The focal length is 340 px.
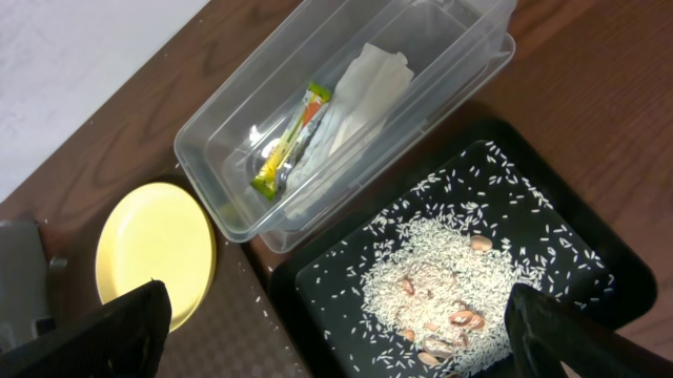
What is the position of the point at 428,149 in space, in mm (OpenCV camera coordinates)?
(95, -38, 341)

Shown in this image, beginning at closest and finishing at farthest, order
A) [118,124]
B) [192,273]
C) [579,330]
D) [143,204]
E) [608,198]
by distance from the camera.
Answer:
[579,330] → [608,198] → [192,273] → [143,204] → [118,124]

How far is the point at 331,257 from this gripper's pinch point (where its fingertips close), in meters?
0.266

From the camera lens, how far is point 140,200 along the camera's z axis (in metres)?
0.445

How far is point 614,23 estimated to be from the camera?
0.301 m

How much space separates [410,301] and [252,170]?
22.2 centimetres

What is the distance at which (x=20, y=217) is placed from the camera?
55.0 cm

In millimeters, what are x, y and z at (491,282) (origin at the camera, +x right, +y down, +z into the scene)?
(140, 85, 301)

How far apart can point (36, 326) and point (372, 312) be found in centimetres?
45.4

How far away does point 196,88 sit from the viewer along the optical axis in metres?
0.462

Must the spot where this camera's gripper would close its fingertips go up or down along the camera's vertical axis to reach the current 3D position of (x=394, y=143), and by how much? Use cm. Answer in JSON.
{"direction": "up", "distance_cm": 7.9}

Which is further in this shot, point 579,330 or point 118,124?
point 118,124

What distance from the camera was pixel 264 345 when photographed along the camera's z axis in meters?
0.367

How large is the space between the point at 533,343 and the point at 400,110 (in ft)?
0.738

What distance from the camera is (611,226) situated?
10.94 inches

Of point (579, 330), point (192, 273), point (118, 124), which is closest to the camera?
point (579, 330)

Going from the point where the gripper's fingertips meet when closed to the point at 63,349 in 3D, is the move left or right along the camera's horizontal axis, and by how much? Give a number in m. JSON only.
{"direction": "left", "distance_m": 0.048}

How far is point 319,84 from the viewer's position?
0.377m

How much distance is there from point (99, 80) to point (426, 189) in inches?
19.04

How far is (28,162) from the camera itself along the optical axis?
0.538 m

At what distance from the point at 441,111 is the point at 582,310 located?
210 millimetres

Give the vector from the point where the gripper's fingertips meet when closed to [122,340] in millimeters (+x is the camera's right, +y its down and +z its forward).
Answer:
(-47, 0, -18)

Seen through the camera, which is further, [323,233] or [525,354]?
[323,233]

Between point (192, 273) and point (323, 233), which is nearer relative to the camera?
point (323, 233)

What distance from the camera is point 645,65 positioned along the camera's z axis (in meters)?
0.288

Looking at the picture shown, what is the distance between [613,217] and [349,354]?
0.263 metres

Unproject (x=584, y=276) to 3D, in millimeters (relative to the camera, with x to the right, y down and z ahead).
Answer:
(207, 74, 279)
